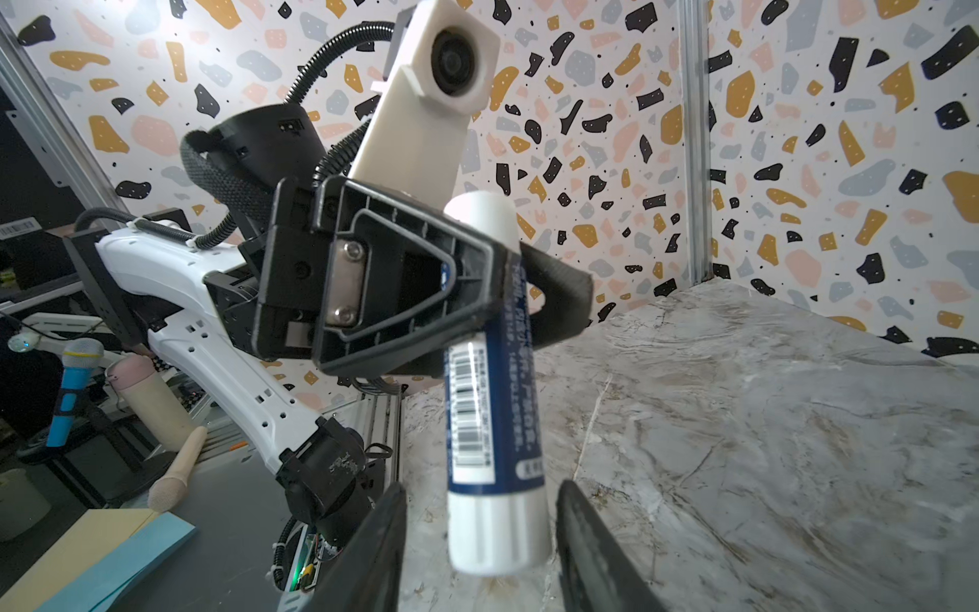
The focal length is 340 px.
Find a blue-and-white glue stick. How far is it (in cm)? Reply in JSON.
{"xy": [497, 498], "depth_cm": 7.8}
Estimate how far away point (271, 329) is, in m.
0.126
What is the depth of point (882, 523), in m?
0.307
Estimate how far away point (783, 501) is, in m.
0.342
